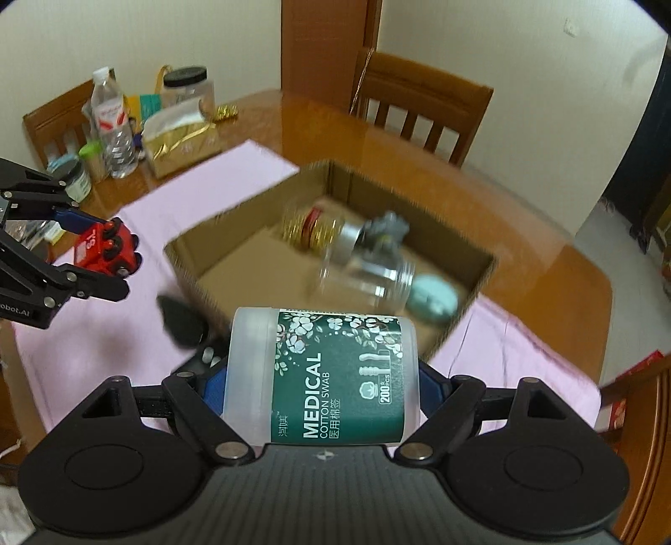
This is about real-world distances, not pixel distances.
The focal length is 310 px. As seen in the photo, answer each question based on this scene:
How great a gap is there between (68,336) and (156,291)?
14.0 centimetres

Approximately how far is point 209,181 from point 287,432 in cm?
46.0

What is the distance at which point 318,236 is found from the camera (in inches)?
13.46

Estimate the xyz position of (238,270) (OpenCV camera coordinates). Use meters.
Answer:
(-0.098, -0.020, 0.345)

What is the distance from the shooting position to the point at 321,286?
338 mm

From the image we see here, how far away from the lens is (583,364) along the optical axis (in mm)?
304

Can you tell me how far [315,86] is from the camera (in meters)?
1.669

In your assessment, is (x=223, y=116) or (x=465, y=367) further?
(x=223, y=116)

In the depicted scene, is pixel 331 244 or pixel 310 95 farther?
pixel 310 95

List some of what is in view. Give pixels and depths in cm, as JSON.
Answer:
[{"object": "swab tub", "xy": [323, 377], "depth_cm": 11.2}]

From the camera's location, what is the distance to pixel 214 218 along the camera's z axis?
311mm

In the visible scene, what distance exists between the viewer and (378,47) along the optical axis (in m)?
1.718

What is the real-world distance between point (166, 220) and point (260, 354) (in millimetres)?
380

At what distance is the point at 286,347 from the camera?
0.383 feet

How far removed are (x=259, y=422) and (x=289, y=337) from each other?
0.035 m

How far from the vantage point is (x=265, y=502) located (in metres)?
0.042

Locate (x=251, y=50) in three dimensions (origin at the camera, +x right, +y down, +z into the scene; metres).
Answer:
(-0.354, -1.151, 1.160)

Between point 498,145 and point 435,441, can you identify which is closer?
point 435,441
